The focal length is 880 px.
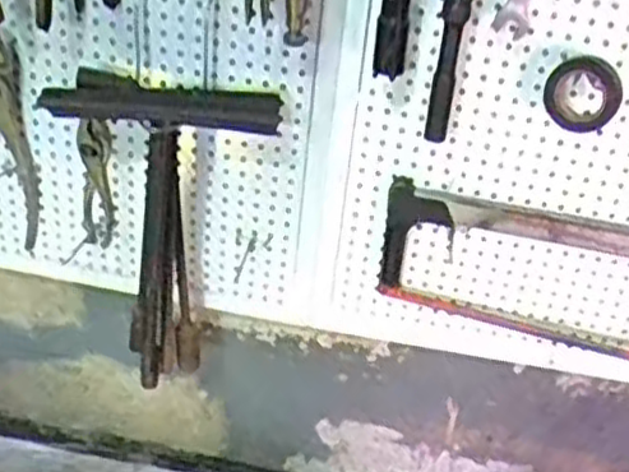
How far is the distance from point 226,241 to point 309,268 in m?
0.090

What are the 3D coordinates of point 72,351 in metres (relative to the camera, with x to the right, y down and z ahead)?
(-0.294, 0.140, 1.097)

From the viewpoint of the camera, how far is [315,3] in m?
0.761

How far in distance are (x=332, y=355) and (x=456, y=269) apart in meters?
0.229

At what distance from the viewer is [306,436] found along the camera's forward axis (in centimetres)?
113.5

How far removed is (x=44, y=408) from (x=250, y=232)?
1.496 feet

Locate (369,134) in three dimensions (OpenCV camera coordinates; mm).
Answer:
(52, -96, 832)

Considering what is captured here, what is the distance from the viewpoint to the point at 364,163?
847 mm

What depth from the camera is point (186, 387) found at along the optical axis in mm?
1094

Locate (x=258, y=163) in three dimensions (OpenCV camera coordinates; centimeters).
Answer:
(-5.4, -7.0, 86.5)

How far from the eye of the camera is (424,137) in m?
0.812

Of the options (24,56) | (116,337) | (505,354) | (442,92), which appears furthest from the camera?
(116,337)

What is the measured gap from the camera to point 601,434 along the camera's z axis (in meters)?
1.031

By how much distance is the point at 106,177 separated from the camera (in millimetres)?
907

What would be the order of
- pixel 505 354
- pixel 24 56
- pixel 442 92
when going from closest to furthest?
1. pixel 442 92
2. pixel 24 56
3. pixel 505 354

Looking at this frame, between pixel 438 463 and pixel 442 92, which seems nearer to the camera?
pixel 442 92

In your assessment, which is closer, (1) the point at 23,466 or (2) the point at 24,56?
(2) the point at 24,56

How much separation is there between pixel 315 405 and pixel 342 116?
0.429 m

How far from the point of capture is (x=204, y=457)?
116.2cm

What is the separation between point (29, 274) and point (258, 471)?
0.390 m

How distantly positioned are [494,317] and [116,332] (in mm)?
436

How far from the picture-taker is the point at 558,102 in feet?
2.546

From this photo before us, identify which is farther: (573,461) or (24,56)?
(573,461)
